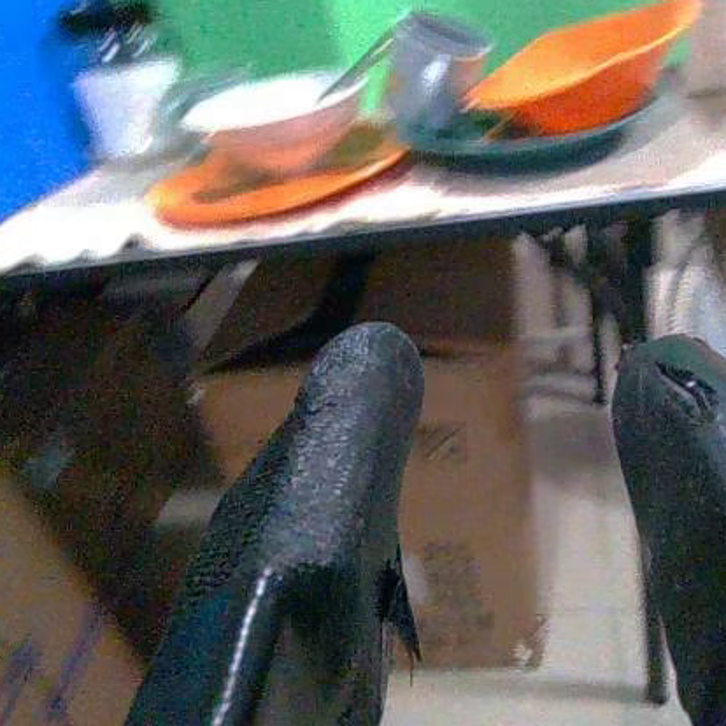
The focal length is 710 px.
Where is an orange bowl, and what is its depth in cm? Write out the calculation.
Location: (595, 95)
Endpoints: (475, 107), (666, 52)
Size in the image = √((666 − 475)² + (107 − 52)²) = 199 px
Physical size ≈ 15.3 cm
Distance = focal length × physical size / size in the image = 710 × 15.3 / 199 = 54.6 cm
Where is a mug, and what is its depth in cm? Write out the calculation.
Location: (439, 55)
Endpoints: (392, 64), (476, 83)
Size in the image = √((476 − 392)² + (83 − 64)²) = 86 px
Physical size ≈ 7.2 cm
Distance = focal length × physical size / size in the image = 710 × 7.2 / 86 = 59.4 cm
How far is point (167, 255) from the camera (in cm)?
53.0
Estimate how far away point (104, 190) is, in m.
0.69
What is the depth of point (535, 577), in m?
0.86
